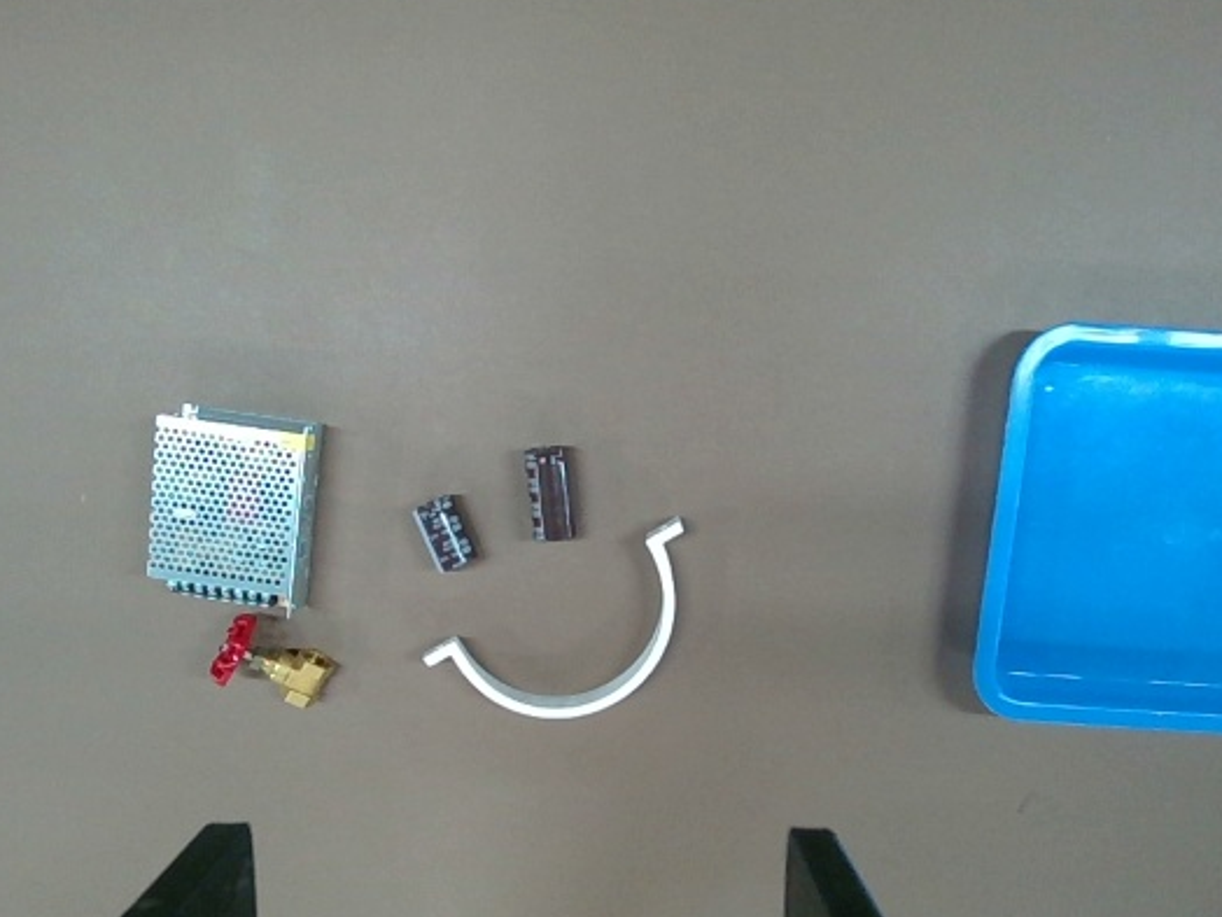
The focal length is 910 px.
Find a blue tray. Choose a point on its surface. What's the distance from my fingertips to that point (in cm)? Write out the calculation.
Where the fingertips would meet: pixel (519, 876), depth ~ 16.4 cm
Blue tray: pixel (1153, 549), depth ~ 61.8 cm
Ahead = object depth - fingertip depth = 61.8 - 16.4 = 45.4 cm
Right of the fingertips ~ 40.8 cm
Down from the fingertips ~ -5.2 cm
Straight-line distance = sqrt(ahead**2 + right**2 + down**2) = sqrt(45.4**2 + 40.8**2 + (-5.2)**2) = 61.3 cm
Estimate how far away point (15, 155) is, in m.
0.593
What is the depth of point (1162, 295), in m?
0.591
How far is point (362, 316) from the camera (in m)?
0.605
